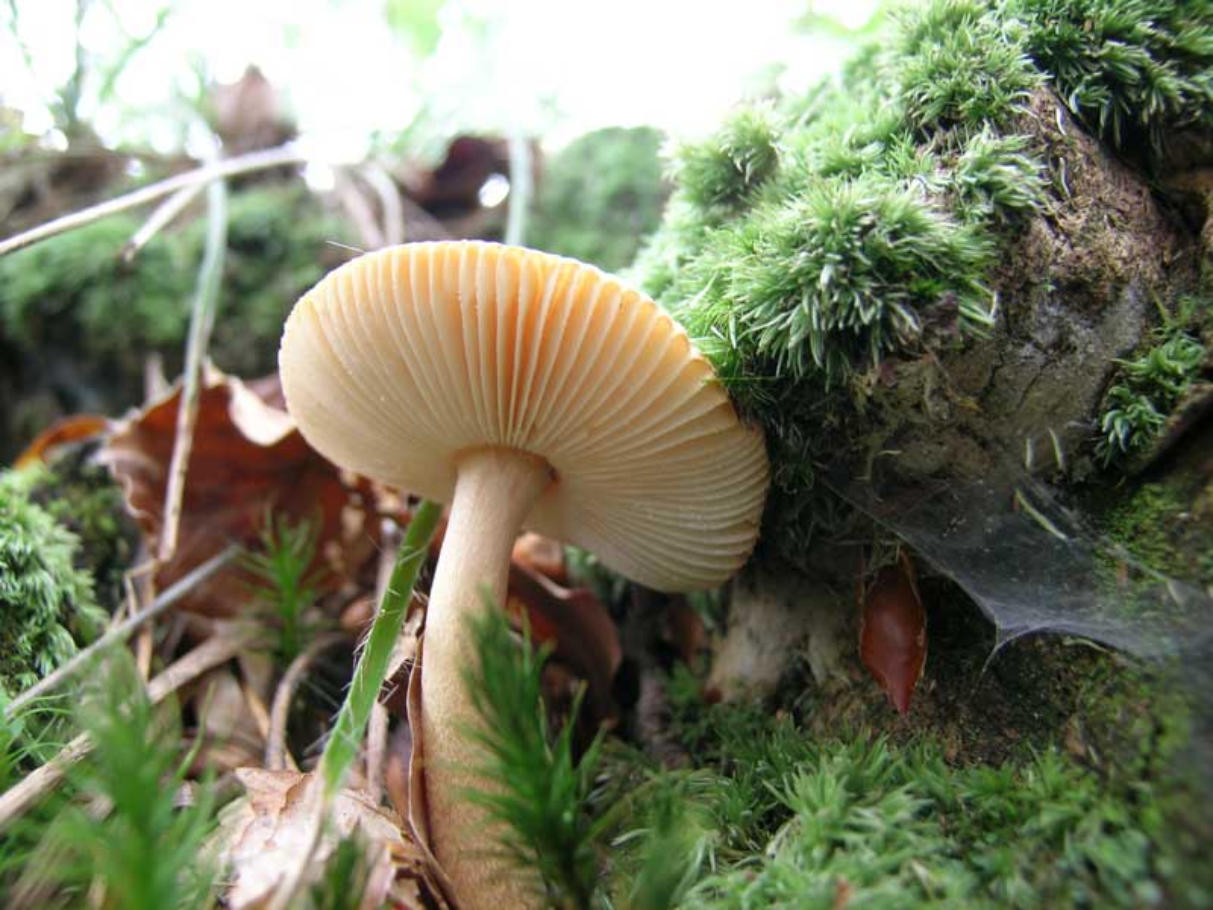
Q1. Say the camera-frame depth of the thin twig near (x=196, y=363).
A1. 6.9 in

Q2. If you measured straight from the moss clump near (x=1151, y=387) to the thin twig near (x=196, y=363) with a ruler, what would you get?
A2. 5.8 in

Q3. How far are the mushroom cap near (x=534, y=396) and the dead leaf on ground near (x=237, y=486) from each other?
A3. 2.9 in

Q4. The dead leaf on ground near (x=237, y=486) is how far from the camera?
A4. 6.9 in

